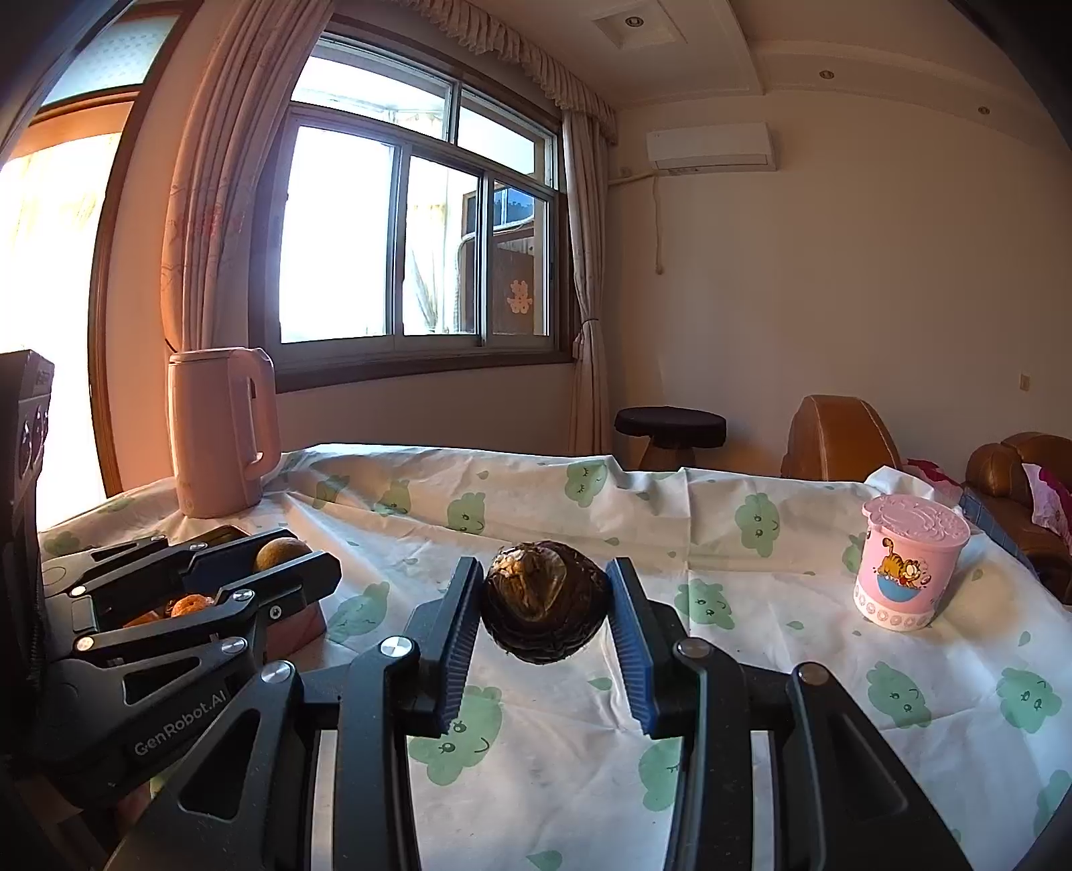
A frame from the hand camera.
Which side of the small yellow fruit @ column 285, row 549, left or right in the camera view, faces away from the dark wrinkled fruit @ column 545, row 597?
left
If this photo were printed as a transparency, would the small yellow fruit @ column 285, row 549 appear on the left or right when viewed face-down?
right
